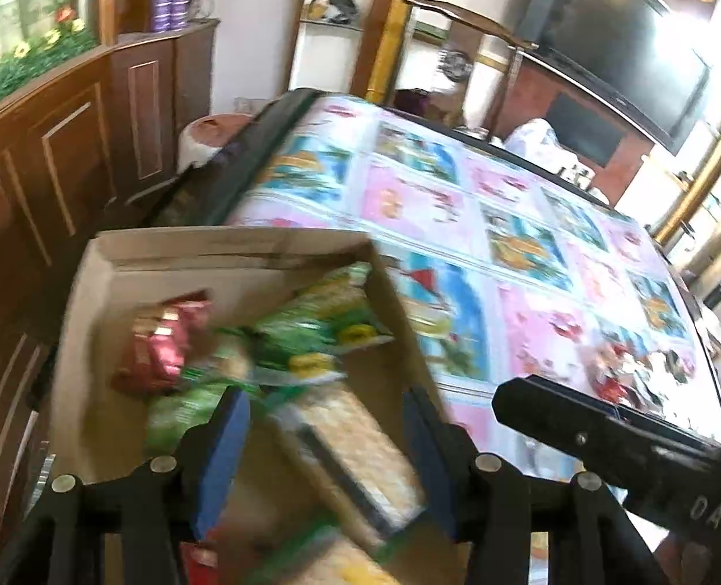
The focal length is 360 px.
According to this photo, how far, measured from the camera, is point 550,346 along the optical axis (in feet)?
1.016

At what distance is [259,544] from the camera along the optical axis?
0.144 meters

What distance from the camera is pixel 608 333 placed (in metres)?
0.354

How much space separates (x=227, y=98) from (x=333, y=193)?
147.5 centimetres

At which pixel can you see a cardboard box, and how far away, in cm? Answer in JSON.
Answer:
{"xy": [108, 281], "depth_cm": 20.3}

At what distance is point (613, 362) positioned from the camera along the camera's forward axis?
0.308 metres

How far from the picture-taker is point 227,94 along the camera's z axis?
4.636 feet

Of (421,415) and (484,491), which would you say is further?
(421,415)

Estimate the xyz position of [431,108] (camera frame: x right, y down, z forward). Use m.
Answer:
(0.237, -0.587, 1.024)

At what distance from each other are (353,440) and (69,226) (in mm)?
1145

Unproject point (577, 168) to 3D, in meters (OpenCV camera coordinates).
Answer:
(1.193, -0.671, 1.601)

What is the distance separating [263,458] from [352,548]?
0.069 meters

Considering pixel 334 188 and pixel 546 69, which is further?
pixel 546 69

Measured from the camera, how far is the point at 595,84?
3.798ft

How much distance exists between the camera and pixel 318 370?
0.193 meters

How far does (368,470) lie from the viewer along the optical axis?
172mm

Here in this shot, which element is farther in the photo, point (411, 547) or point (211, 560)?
point (411, 547)

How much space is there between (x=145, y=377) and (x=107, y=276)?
9.1 centimetres

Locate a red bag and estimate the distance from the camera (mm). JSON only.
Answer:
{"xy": [163, 342], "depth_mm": 166}
